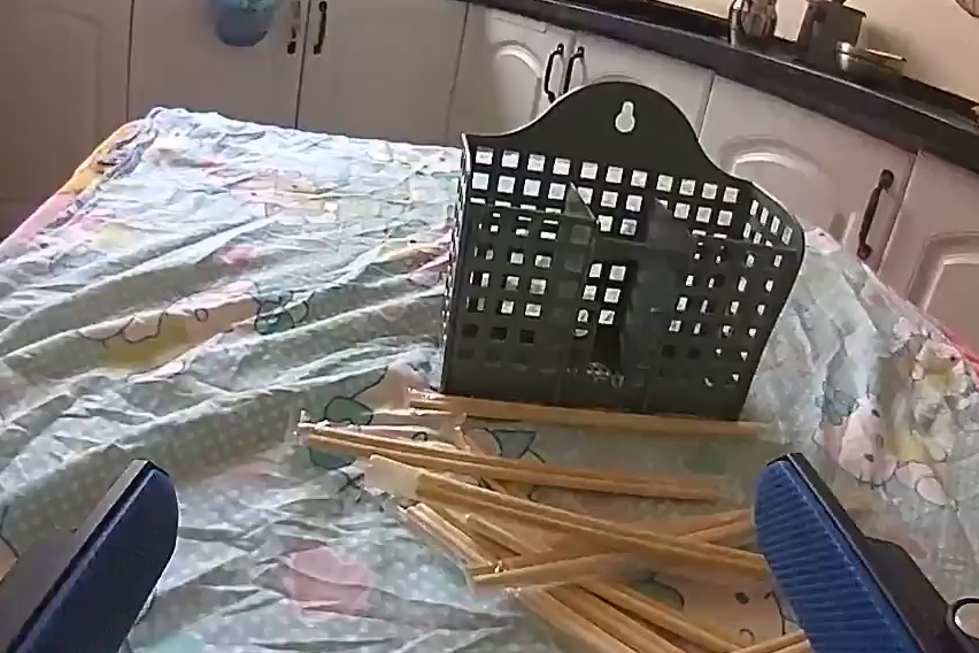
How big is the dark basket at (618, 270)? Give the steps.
True size ≈ 17.7 cm
Opposite edges: (613, 408), (643, 86)
Apparent size = √((643 − 613)² + (408 − 86)²) = 323 px
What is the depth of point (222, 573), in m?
0.23
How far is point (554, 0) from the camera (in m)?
1.43
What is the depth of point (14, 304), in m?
0.36
